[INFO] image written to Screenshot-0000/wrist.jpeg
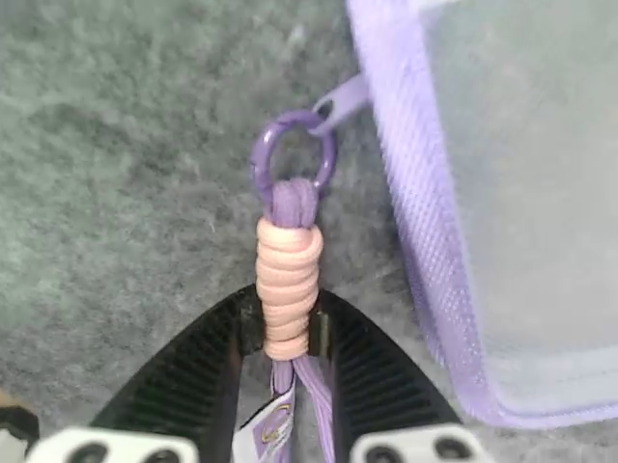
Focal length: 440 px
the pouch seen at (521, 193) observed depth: 11.6 cm
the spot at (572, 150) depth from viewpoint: 11.2 cm
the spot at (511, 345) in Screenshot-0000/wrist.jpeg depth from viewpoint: 14.5 cm
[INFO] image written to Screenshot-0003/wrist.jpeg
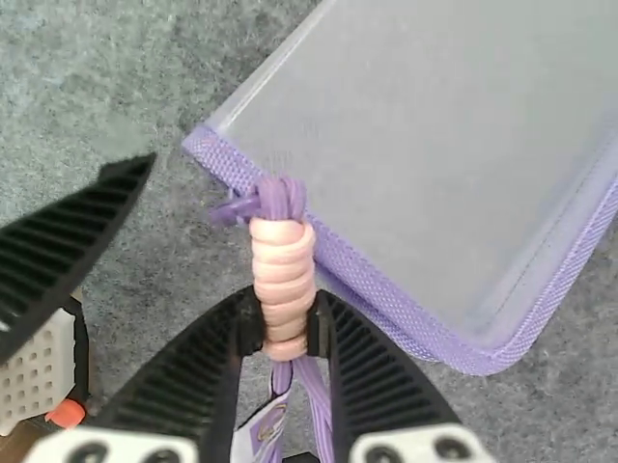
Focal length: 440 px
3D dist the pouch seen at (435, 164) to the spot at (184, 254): 14.1 cm
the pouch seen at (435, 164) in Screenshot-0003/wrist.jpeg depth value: 21.8 cm
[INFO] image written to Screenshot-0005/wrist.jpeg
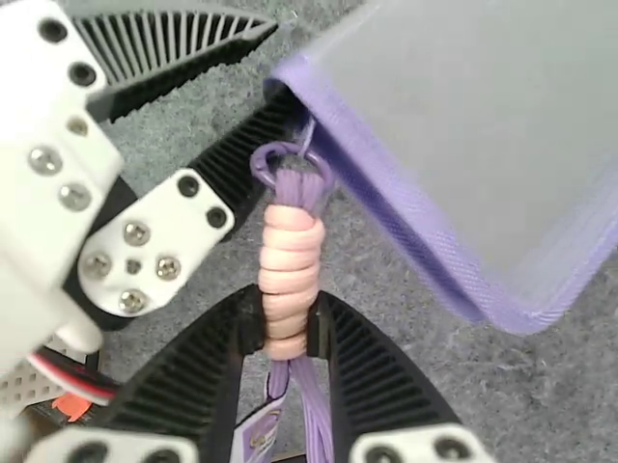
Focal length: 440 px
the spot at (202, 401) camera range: 8.8 cm
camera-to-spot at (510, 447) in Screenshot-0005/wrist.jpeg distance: 27.8 cm
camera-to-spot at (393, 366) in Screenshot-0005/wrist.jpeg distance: 9.8 cm
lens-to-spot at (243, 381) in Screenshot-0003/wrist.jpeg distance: 26.5 cm
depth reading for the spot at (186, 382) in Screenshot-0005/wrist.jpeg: 9.2 cm
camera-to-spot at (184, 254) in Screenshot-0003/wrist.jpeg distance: 24.1 cm
